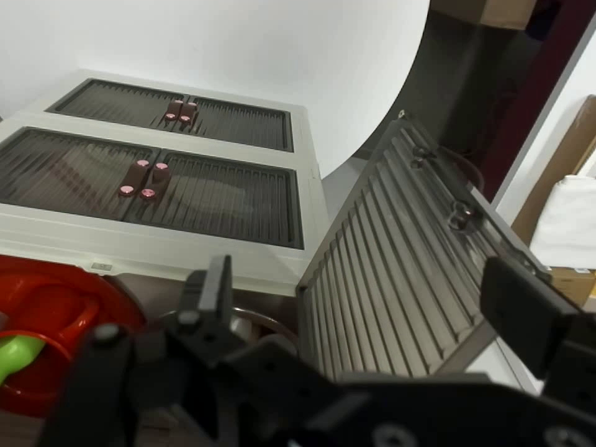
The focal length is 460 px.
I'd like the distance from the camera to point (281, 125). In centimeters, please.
The depth is 83.6 cm.
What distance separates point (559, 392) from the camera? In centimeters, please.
Roughly 8.8 cm from the viewpoint.
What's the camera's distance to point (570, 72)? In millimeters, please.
I'd estimate 996 mm.
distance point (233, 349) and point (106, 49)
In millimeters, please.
My estimate is 907 mm.
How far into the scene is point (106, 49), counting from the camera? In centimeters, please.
About 85.5 cm.
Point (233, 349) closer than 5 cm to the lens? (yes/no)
No.
